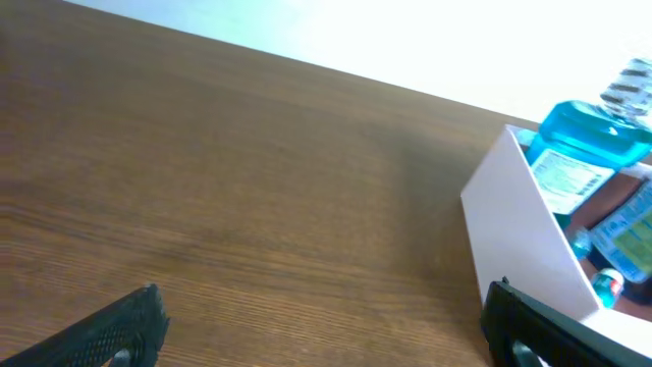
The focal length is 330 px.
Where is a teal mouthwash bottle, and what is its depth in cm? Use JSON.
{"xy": [594, 138], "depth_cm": 25.7}
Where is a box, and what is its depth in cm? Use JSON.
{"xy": [520, 245], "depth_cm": 23.8}
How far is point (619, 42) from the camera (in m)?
0.491
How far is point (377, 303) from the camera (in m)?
0.244
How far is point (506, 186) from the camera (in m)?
0.277
